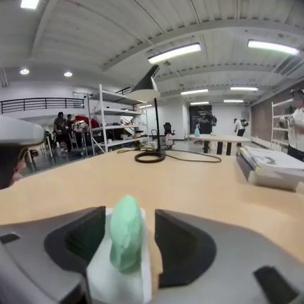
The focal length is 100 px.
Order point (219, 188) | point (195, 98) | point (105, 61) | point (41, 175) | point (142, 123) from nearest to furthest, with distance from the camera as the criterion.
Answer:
1. point (219, 188)
2. point (41, 175)
3. point (105, 61)
4. point (142, 123)
5. point (195, 98)

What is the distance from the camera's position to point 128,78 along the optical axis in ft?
11.424

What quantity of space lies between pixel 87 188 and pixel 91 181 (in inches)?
1.75

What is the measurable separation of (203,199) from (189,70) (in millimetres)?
4437

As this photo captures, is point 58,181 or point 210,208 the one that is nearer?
point 210,208

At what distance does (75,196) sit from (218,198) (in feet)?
1.144

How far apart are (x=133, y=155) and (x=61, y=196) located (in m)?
0.428

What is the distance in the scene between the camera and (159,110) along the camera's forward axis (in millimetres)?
5880

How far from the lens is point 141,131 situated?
12.048 ft

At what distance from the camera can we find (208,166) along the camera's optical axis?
1.339 ft

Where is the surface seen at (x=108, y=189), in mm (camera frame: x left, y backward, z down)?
(116, -259, 103)

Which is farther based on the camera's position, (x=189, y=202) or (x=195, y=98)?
(x=195, y=98)

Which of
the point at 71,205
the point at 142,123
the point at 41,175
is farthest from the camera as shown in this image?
the point at 142,123

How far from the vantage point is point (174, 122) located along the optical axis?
18.825ft

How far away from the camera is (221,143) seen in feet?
4.864

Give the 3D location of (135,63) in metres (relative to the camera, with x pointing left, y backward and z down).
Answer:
(0.395, -2.691, -2.709)

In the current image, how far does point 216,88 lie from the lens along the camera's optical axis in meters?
4.491

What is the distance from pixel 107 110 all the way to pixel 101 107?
245mm

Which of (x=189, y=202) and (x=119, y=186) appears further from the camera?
(x=119, y=186)

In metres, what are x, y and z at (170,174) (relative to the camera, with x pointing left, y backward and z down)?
(-0.063, -0.353, 0.073)

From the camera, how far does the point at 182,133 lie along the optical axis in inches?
224.33

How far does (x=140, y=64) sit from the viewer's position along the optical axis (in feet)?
9.089

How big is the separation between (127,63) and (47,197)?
3.734 meters
